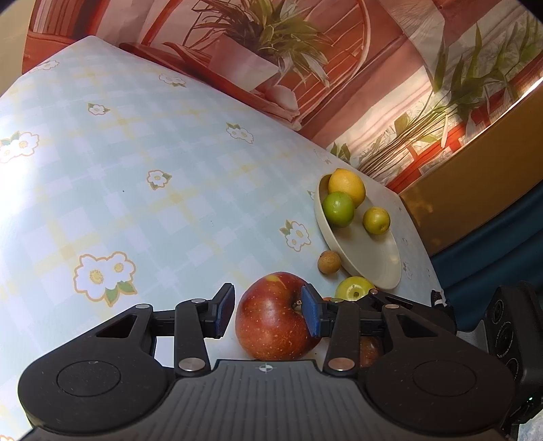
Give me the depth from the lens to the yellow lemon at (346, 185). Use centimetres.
34.6
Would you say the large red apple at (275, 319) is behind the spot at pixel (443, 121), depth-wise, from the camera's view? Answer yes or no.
no
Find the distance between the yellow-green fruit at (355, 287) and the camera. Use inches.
9.7
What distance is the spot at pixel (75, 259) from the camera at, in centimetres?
13.5
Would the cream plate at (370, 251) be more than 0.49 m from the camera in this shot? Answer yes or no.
no
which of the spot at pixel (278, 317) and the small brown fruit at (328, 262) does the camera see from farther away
small brown fruit at (328, 262)
